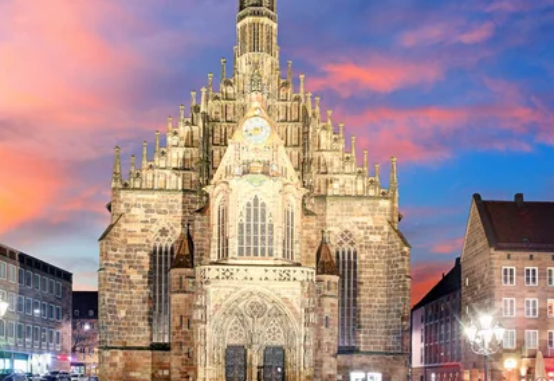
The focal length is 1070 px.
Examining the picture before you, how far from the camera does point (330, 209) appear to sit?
77.8m

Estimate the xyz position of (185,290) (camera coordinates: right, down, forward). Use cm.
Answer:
(-625, 685, 7308)

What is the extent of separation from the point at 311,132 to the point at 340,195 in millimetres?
5079

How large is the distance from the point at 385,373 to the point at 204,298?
15287mm

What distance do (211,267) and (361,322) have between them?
13633 mm

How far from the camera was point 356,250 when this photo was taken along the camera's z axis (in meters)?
77.9

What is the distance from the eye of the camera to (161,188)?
77563 mm

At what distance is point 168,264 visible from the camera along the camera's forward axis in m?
76.9

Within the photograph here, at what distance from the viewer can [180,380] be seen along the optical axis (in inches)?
2843

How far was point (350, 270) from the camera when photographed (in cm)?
7786

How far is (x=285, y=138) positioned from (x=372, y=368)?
701 inches

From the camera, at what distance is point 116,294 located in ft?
251

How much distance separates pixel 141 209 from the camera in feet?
253

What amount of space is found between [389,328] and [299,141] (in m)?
15.1

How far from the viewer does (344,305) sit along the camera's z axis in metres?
77.7

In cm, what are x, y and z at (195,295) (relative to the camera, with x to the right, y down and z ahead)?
(-540, 694, 7028)

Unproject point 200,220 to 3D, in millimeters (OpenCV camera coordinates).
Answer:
(-5507, 2175, 76727)

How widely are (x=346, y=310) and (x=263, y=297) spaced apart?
9612mm
